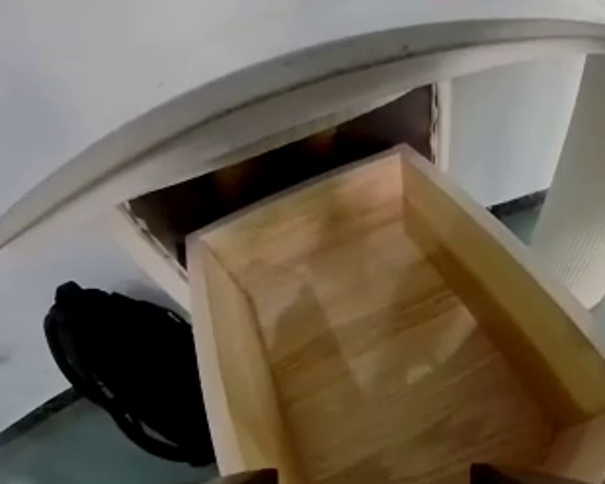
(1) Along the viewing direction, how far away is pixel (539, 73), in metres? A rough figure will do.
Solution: Roughly 0.58 metres
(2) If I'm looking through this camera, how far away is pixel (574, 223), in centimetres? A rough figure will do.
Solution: Roughly 51 centimetres
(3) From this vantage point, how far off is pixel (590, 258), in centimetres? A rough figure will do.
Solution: Roughly 50 centimetres
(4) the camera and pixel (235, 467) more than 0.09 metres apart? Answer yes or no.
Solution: Yes
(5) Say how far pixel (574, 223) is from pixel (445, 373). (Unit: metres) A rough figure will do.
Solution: Roughly 0.61 metres
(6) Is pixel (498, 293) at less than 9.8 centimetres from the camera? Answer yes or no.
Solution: No
